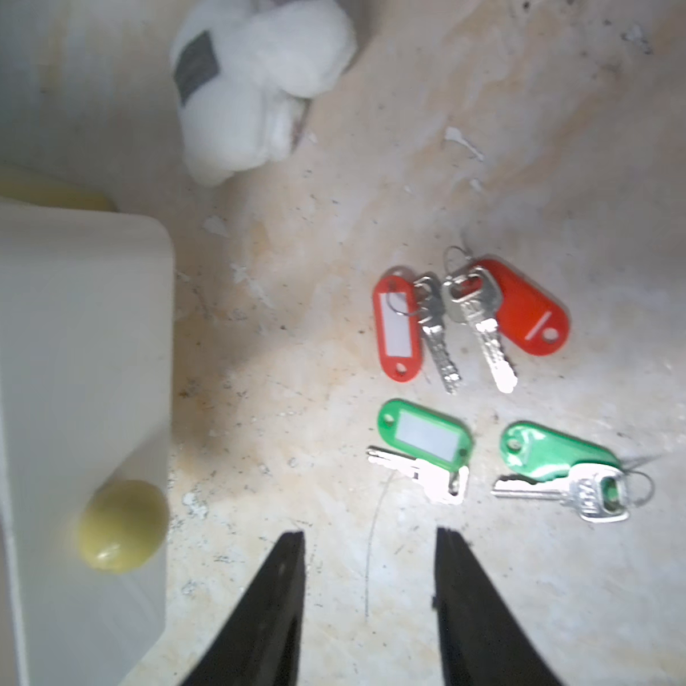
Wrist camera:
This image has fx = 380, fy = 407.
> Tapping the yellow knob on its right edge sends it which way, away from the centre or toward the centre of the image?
away from the centre
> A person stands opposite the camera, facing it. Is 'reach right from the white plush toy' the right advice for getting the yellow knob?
yes
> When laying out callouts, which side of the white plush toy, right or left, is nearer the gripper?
right
